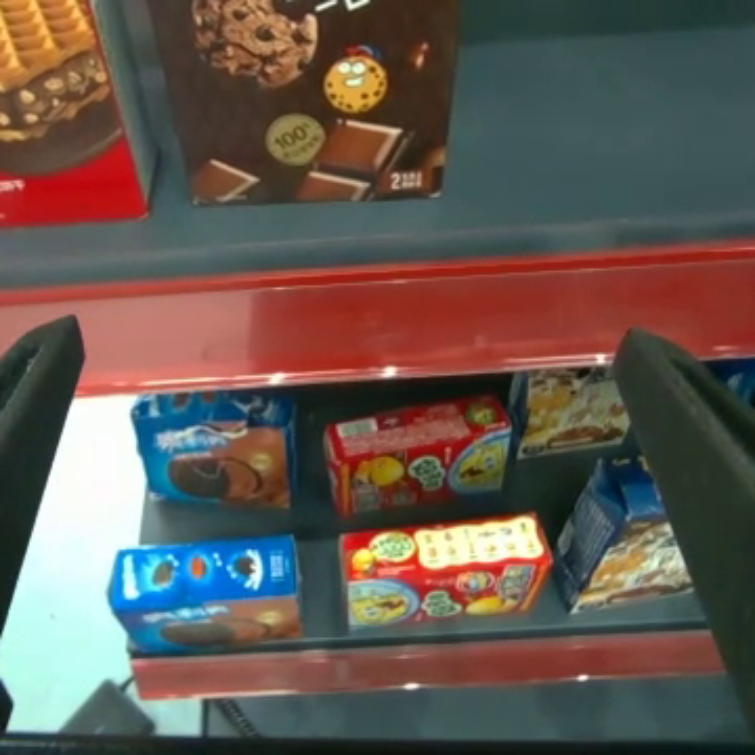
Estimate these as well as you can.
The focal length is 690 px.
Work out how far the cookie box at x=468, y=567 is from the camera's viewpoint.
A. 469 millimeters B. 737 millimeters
A

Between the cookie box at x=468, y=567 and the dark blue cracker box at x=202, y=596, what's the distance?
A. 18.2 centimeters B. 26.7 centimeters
A

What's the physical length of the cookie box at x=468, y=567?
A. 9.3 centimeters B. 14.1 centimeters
B

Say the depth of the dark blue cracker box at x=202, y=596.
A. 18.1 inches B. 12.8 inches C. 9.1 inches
A

